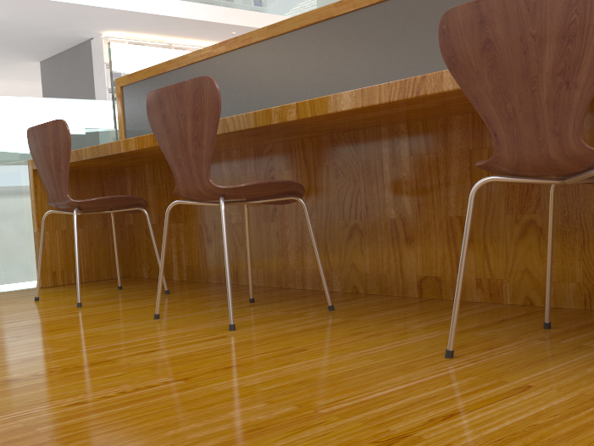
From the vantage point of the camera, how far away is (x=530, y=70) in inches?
51.7

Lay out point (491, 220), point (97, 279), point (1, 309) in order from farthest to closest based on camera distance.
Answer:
point (97, 279) > point (1, 309) > point (491, 220)

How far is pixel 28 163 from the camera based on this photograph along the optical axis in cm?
363

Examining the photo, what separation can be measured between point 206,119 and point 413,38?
0.76 meters

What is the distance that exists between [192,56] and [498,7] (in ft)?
7.29

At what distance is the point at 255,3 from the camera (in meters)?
10.6

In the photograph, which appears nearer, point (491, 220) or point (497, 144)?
point (497, 144)

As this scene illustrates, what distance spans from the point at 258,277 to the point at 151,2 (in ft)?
23.7

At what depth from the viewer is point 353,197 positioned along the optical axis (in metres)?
2.59

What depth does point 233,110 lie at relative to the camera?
318 cm

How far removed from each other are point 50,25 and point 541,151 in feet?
31.0

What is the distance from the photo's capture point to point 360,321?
2.01 m

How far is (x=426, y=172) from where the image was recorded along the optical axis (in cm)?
232

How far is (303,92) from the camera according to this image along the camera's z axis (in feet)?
9.26

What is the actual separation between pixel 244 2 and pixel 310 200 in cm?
829

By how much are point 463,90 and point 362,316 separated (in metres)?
0.84

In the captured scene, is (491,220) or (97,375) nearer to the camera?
(97,375)

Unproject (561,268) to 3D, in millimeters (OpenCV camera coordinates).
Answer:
(710, 122, 1978)

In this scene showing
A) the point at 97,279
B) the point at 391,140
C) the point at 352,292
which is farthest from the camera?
the point at 97,279

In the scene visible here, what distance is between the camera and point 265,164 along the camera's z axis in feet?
9.70

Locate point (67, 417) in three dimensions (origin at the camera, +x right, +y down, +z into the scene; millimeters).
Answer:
(-380, 323, 1269)

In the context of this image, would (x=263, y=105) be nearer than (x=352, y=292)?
No

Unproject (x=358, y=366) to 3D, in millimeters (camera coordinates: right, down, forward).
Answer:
(122, 284, 1477)
